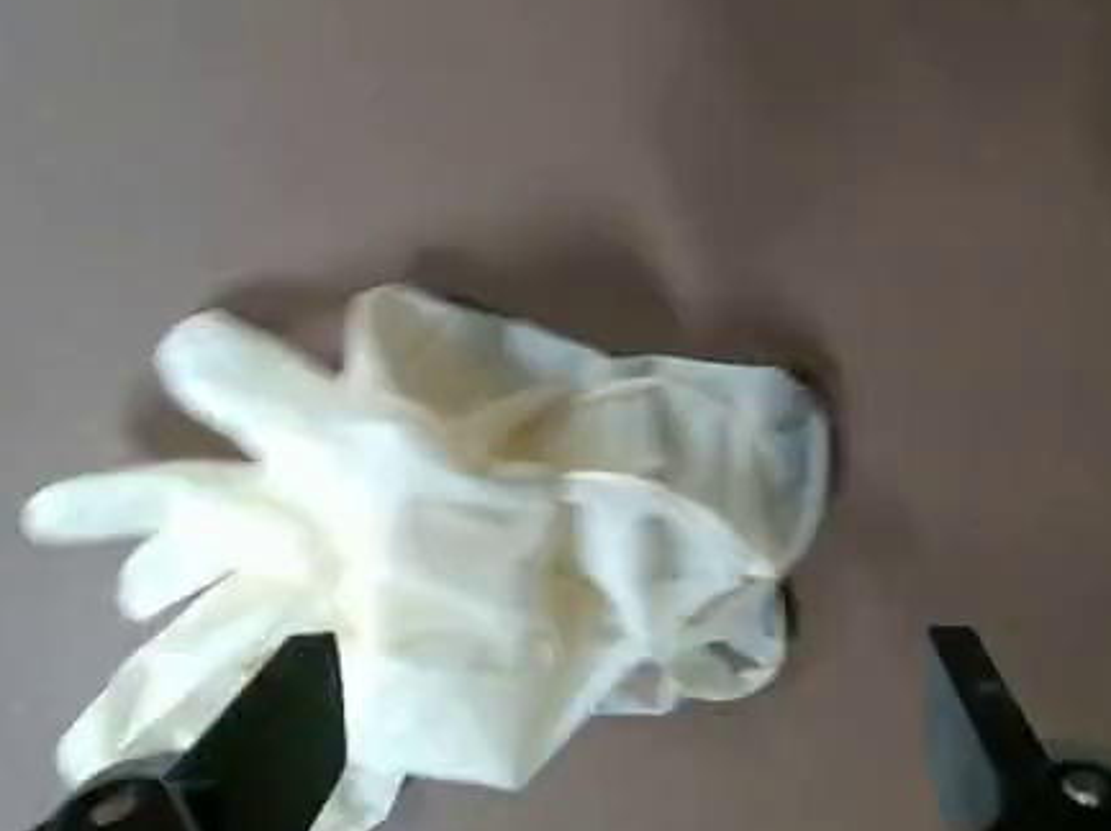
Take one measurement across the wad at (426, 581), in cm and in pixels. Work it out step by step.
Real span ≈ 16.5 cm
Endpoints: (37, 494), (783, 661)
Span in pixels = sqrt((783 - 37)^2 + (661 - 494)^2) = 764 px
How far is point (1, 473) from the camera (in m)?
0.229
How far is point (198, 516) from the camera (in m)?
0.209
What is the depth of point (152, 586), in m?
0.217
